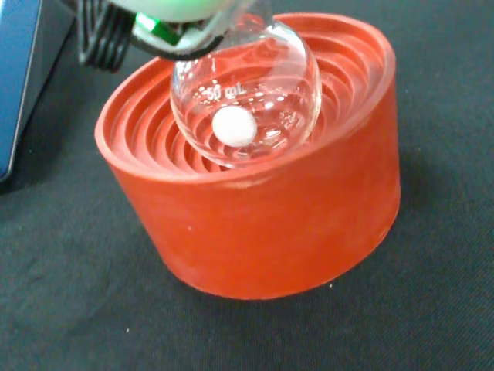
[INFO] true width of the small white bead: 1.3 centimeters
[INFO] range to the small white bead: 13.8 centimeters
